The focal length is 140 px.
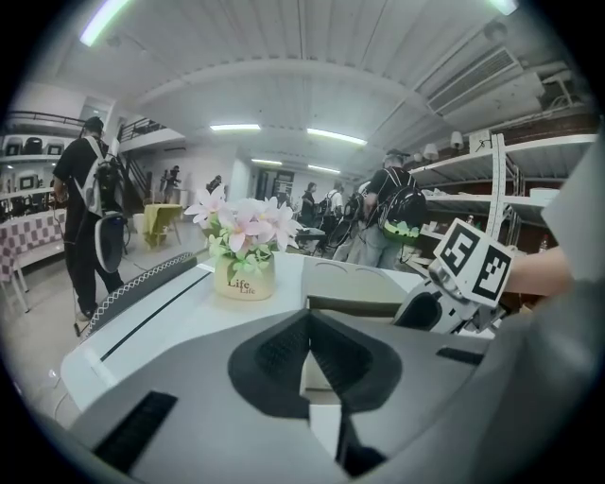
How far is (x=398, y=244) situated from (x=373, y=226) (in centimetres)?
29.3

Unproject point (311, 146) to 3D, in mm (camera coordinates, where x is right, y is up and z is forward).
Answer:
(220, 2823, 3736)

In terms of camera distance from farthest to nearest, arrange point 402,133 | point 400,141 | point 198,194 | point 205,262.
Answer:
point 400,141 > point 402,133 > point 205,262 > point 198,194

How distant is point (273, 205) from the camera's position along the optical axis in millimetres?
226

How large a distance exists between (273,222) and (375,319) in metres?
0.26

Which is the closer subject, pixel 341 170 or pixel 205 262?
pixel 205 262

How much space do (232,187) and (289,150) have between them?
2251 millimetres

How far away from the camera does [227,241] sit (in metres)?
0.17

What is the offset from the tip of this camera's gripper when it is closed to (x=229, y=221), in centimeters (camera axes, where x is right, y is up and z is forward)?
(-10.8, 8.0, 6.7)

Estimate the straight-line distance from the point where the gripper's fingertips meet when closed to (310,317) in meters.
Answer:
0.01

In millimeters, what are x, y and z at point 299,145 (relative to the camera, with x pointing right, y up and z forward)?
(-144, 2900, 3794)

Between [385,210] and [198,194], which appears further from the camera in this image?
[385,210]

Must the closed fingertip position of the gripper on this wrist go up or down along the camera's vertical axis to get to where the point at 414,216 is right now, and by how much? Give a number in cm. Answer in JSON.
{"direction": "up", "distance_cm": 24.5}

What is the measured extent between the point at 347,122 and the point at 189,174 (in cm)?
511.3

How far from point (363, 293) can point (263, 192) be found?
16.177 feet

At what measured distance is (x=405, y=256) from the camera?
1698mm

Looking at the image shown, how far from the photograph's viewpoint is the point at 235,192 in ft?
14.45

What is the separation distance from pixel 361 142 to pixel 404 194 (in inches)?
90.10

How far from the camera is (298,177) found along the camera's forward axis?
173.48 inches

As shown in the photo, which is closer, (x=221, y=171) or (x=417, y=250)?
(x=417, y=250)

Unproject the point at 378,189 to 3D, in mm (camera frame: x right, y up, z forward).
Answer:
(658, 463, 1136)

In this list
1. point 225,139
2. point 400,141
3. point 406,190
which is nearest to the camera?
point 406,190

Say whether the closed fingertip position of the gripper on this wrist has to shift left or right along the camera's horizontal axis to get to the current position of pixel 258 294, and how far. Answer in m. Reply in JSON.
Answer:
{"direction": "left", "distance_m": 0.091}

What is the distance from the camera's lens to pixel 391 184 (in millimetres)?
1051

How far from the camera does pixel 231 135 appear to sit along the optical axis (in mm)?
3414

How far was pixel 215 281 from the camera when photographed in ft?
0.78

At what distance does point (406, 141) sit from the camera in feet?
7.66
